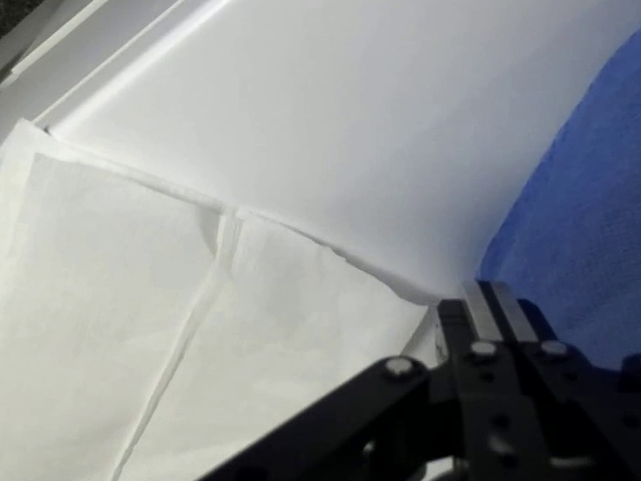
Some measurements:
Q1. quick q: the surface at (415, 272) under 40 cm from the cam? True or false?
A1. true

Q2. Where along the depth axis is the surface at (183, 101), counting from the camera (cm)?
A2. That's 20 cm.

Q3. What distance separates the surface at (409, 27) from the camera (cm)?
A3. The surface at (409, 27) sits about 19 cm away.

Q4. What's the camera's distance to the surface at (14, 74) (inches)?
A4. About 17 in.

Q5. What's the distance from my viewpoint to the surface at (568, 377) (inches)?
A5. It's 4 in away.

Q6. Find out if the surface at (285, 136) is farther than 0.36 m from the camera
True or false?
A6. false

